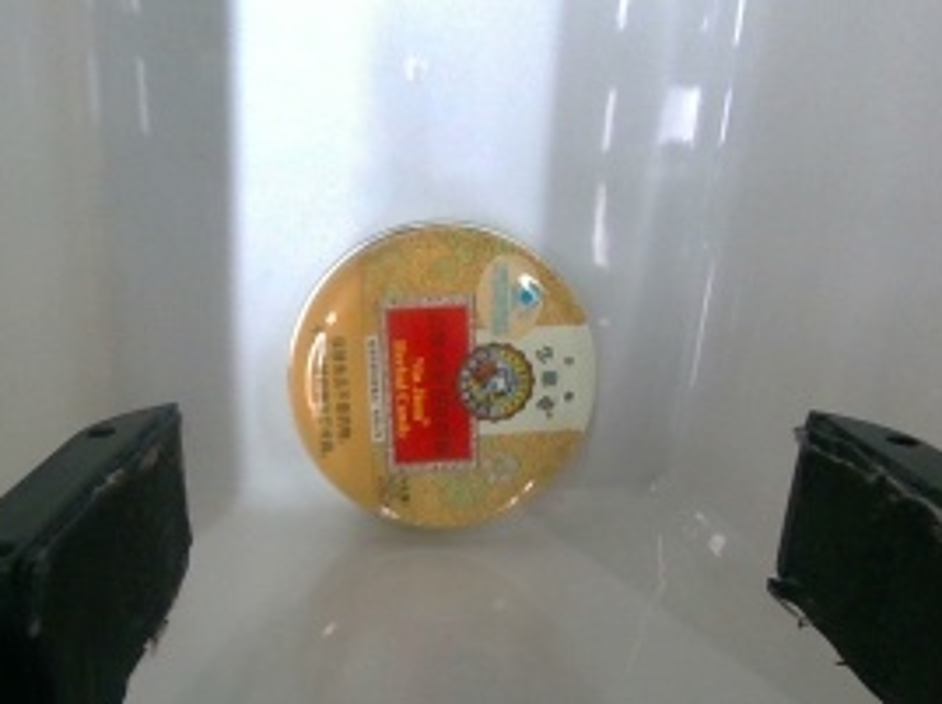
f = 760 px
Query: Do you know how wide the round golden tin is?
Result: In reality, the round golden tin is 6.8 cm wide.
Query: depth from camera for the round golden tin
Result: From where the picture was taken, the round golden tin is about 17.2 cm away.
